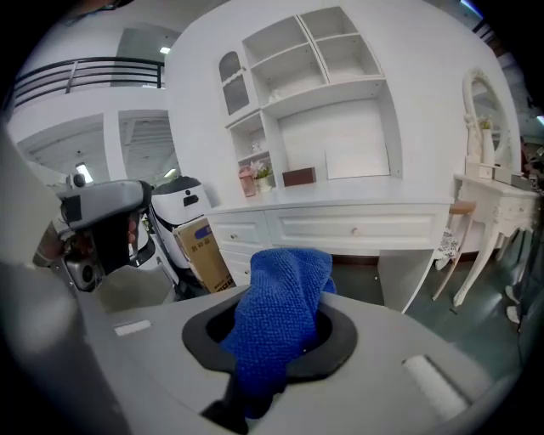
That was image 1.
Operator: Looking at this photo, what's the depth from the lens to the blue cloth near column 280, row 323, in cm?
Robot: 6
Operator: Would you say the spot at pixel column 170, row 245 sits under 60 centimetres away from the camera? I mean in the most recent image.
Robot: nope
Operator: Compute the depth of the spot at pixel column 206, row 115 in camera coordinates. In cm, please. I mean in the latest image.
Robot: 105
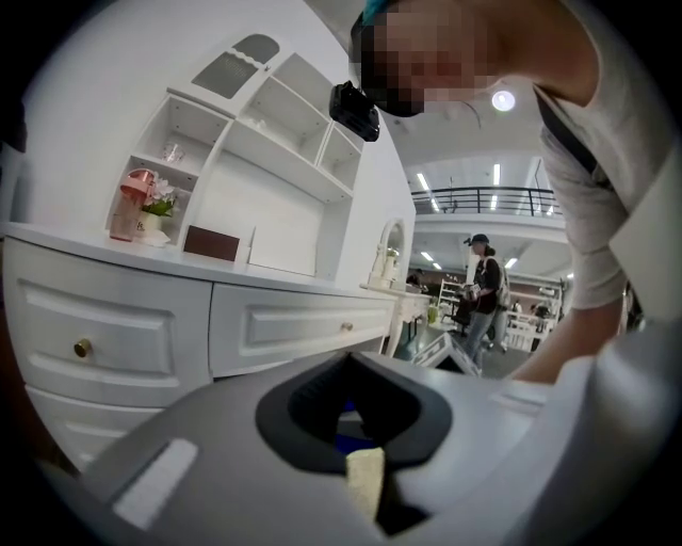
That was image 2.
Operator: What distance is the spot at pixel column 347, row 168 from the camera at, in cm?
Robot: 95
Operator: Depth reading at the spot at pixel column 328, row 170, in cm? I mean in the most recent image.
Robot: 101
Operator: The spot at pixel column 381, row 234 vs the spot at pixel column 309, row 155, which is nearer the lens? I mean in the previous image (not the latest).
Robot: spot at pixel column 381, row 234
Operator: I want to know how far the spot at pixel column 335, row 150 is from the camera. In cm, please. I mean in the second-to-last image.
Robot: 74
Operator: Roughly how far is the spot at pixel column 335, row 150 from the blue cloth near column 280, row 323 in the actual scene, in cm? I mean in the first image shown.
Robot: 96
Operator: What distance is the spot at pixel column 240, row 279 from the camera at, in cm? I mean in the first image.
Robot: 79
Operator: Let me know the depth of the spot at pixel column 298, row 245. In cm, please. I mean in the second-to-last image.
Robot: 46
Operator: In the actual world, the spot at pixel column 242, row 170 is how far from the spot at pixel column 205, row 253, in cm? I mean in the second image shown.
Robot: 47
